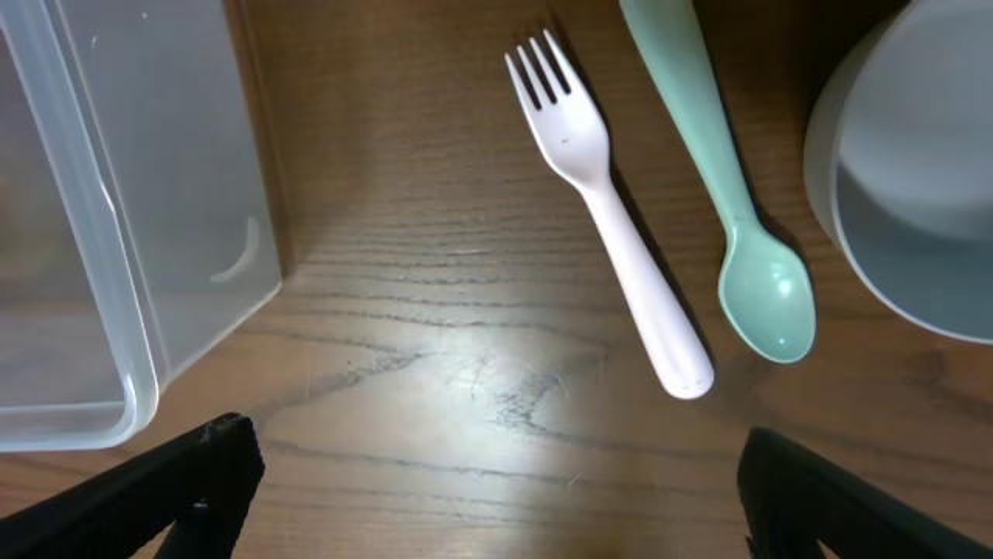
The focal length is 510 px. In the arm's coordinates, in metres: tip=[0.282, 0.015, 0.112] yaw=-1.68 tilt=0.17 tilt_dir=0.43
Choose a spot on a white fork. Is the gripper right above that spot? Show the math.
White fork: at (563, 118)
Going straight down, the gripper lands at: (520, 277)
Error right in the picture ≈ 0.016 m
Error up in the picture ≈ 0.065 m
Picture right, in the arm's axes = (cos(yaw), sin(yaw)) = (cos(-1.68), sin(-1.68)) = (-0.109, -0.994)
Picture up, in the arm's axes = (-sin(yaw), cos(yaw)) = (0.994, -0.109)
Move = error right × picture right + error up × picture up = 0.016 × (-0.109, -0.994) + 0.065 × (0.994, -0.109) = (0.063, -0.023) m
New position = tip + move = (0.282, 0.015) + (0.063, -0.023) = (0.345, -0.008) m
Distance to move = √(0.063² + (-0.023)²) = 0.067 m
Lined up (within 0.02 m)? 0.067 ≥ 0.02, so no
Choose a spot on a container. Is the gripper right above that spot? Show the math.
Container: at (129, 281)
Going straight down, the gripper lands at: (520, 277)
Error right in the picture ≈ -0.098 m
Error up in the picture ≈ 0.022 m
Picture right, in the arm's axes = (cos(yaw), sin(yaw)) = (cos(-1.68), sin(-1.68)) = (-0.109, -0.994)
Picture up, in the arm's axes = (-sin(yaw), cos(yaw)) = (0.994, -0.109)
Move = error right × picture right + error up × picture up = -0.098 × (-0.109, -0.994) + 0.022 × (0.994, -0.109) = (0.033, 0.095) m
New position = tip + move = (0.282, 0.015) + (0.033, 0.095) = (0.315, 0.110) m
Distance to move = √(0.033² + 0.095²) = 0.101 m
Lined up (within 0.02 m)? 0.101 ≥ 0.02, so no
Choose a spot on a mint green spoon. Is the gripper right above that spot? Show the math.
Mint green spoon: at (764, 286)
Going straight down, the gripper lands at: (520, 277)
Error right in the picture ≈ 0.096 m
Error up in the picture ≈ 0.003 m
Picture right, in the arm's axes = (cos(yaw), sin(yaw)) = (cos(-1.68), sin(-1.68)) = (-0.109, -0.994)
Picture up, in the arm's axes = (-sin(yaw), cos(yaw)) = (0.994, -0.109)
Move = error right × picture right + error up × picture up = 0.096 × (-0.109, -0.994) + 0.003 × (0.994, -0.109) = (-0.007, -0.096) m
New position = tip + move = (0.282, 0.015) + (-0.007, -0.096) = (0.275, -0.081) m
Distance to move = √((-0.007)² + (-0.096)²) = 0.096 m
Lined up (within 0.02 m)? 0.096 ≥ 0.02, so no
